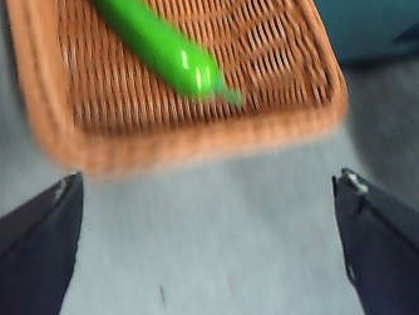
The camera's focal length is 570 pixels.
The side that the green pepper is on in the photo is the left.
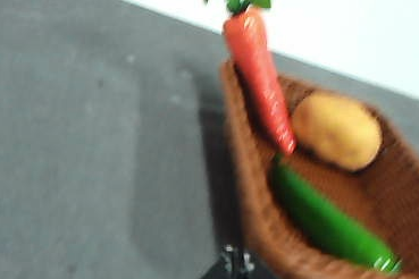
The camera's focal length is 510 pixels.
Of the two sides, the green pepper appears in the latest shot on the right.
